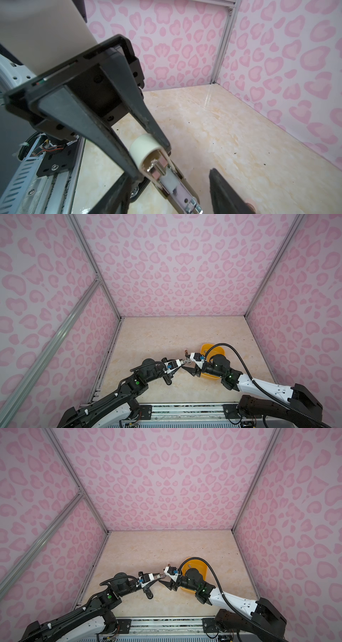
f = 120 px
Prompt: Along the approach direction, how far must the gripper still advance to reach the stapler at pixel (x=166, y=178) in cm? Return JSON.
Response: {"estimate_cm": 1.5}

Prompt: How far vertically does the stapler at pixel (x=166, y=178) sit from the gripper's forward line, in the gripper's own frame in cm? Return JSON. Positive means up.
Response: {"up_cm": -2.5}

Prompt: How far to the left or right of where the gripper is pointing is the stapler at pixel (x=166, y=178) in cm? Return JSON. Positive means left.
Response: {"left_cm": 0.2}

